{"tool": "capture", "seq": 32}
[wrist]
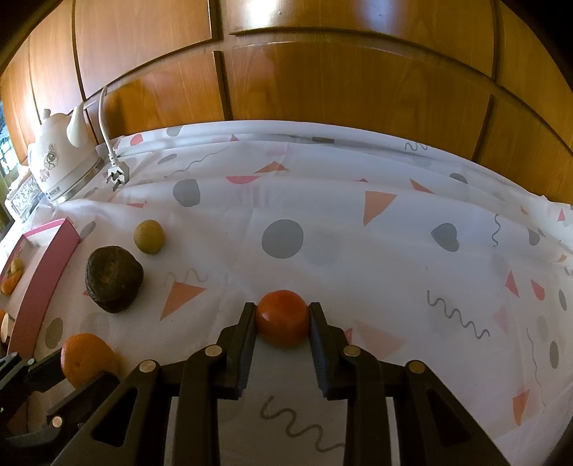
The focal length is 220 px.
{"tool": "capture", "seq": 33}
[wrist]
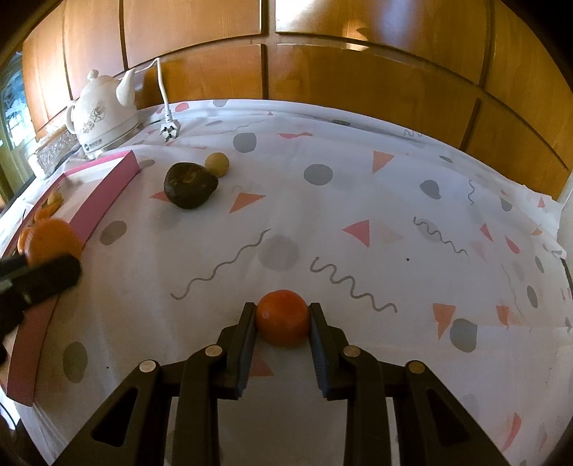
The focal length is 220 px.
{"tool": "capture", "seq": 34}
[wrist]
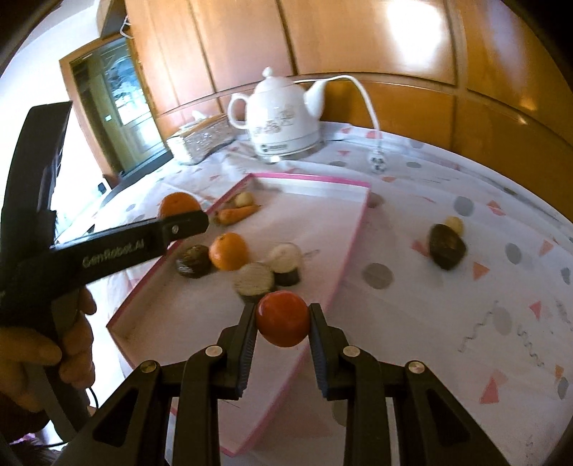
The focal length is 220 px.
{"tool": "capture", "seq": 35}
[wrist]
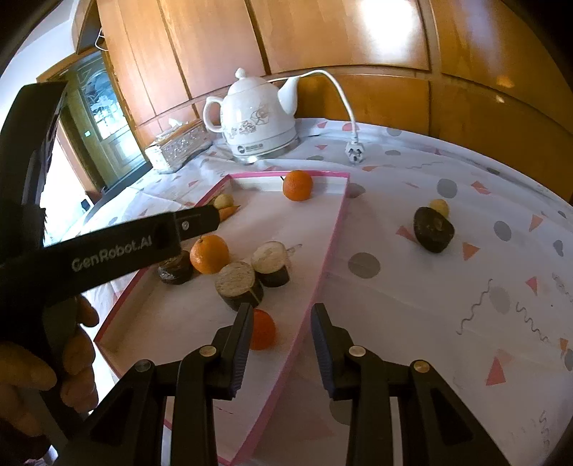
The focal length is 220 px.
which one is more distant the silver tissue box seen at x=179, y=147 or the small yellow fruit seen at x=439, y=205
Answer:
The silver tissue box
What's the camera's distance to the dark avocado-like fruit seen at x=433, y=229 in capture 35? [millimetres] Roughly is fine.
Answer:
Roughly 178mm
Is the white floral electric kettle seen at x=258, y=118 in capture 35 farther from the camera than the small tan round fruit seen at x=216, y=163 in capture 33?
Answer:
Yes
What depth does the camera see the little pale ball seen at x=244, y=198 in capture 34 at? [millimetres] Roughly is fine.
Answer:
Roughly 295mm
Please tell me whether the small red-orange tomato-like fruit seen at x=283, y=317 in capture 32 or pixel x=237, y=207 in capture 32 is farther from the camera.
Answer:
Pixel x=237, y=207 in capture 32
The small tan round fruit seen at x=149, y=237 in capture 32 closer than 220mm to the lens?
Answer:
Yes
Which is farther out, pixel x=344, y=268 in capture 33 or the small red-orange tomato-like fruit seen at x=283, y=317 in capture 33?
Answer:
Pixel x=344, y=268 in capture 33
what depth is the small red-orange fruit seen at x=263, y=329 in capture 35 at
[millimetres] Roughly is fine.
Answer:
Roughly 145mm
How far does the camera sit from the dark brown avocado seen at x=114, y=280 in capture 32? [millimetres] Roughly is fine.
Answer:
Roughly 114mm
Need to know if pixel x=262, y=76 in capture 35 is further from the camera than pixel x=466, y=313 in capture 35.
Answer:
Yes
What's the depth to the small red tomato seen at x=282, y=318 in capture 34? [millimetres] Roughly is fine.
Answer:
Roughly 104mm
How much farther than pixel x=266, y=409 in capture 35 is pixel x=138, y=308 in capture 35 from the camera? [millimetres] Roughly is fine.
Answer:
Roughly 97mm
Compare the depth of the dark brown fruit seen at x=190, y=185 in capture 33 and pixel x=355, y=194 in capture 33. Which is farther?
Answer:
Pixel x=355, y=194 in capture 33
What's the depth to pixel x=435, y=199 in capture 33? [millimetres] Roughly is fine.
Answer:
Roughly 206mm
